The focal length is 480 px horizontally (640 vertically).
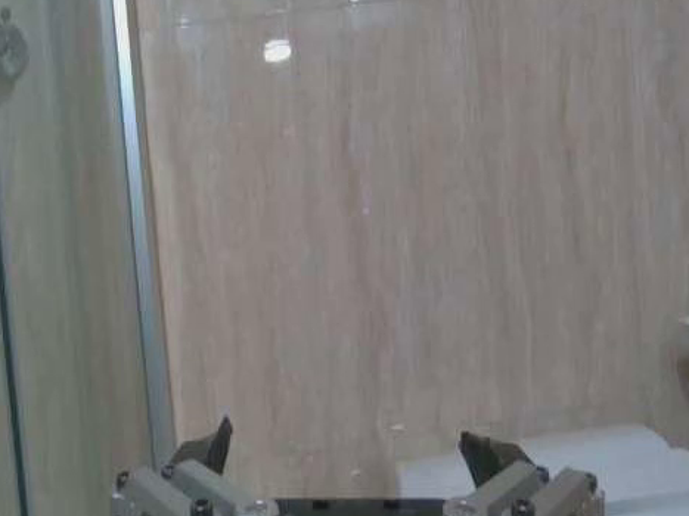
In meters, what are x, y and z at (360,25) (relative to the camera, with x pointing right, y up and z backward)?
(0.026, 0.306, -0.864)

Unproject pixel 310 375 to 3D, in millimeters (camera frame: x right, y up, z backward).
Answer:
(-62, -155, -836)

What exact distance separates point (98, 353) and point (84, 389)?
5.5 centimetres

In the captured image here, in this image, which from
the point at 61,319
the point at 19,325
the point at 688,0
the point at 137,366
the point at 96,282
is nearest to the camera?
the point at 19,325

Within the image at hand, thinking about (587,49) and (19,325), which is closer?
(19,325)

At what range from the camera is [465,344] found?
864mm

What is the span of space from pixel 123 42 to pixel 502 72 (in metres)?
0.657

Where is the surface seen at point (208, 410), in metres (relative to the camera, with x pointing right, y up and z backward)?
(-0.240, -0.201, -0.824)

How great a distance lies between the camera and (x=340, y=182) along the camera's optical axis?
856mm

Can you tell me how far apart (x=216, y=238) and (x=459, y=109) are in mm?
465

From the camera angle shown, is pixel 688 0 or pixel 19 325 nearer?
pixel 19 325

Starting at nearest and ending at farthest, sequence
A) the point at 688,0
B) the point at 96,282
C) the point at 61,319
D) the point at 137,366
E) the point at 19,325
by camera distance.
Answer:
1. the point at 19,325
2. the point at 61,319
3. the point at 96,282
4. the point at 137,366
5. the point at 688,0

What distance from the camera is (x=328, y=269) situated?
0.849 meters

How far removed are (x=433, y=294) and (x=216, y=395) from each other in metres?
0.406

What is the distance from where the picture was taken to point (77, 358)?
60.8 cm

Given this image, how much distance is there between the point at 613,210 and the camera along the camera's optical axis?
896 mm

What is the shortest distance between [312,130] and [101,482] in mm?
533

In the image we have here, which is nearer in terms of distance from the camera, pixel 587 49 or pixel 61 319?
pixel 61 319

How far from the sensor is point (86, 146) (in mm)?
696

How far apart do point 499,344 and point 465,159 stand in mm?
256

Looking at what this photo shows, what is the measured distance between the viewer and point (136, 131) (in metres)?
0.802

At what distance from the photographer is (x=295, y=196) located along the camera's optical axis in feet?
2.790

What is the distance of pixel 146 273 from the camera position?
80.2cm
